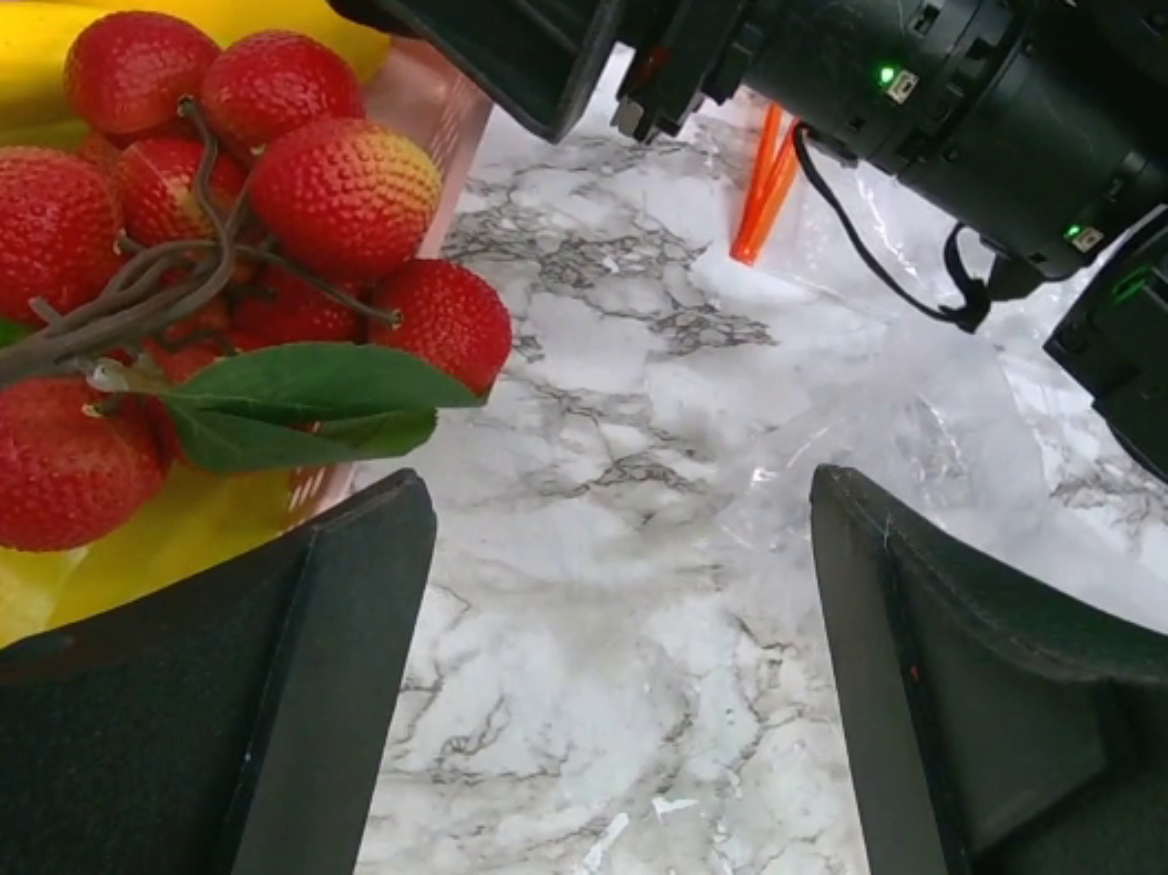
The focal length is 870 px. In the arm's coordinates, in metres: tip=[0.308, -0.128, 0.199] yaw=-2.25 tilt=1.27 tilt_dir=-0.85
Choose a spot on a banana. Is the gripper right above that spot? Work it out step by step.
Banana: pixel (5, 45)
Going straight down, the gripper lands at: (383, 592)
Gap right in the image ≈ -0.125 m
Gap up in the image ≈ 0.124 m
Image right, in the arm's axes = (cos(yaw), sin(yaw)) = (cos(-2.25), sin(-2.25)) = (-0.628, -0.778)
Image up, in the arm's axes = (-sin(yaw), cos(yaw)) = (0.778, -0.628)
Move = gap right × image right + gap up × image up = -0.125 × (-0.628, -0.778) + 0.124 × (0.778, -0.628) = (0.175, 0.019) m
Goal = tip + move = (0.308, -0.128) + (0.175, 0.019) = (0.483, -0.109) m
Distance to move = √(0.175² + 0.019²) = 0.176 m
Lined up (within 0.02 m)? 0.176 ≥ 0.02, so no
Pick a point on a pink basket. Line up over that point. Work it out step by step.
Pink basket: pixel (419, 98)
Going straight down, the gripper lands at: (383, 592)
Gap right in the image ≈ -0.008 m (measured in the arm's xy plane; from this camera angle, the point appears right of the landing spot)
Gap up in the image ≈ 0.195 m
Image right, in the arm's axes = (cos(yaw), sin(yaw)) = (cos(-2.25), sin(-2.25)) = (-0.628, -0.778)
Image up, in the arm's axes = (-sin(yaw), cos(yaw)) = (0.778, -0.628)
Move = gap right × image right + gap up × image up = -0.008 × (-0.628, -0.778) + 0.195 × (0.778, -0.628) = (0.157, -0.116) m
Goal = tip + move = (0.308, -0.128) + (0.157, -0.116) = (0.465, -0.244) m
Distance to move = √(0.157² + (-0.116)²) = 0.195 m
Lined up before the move (within 0.02 m)? 0.195 ≥ 0.02, so no
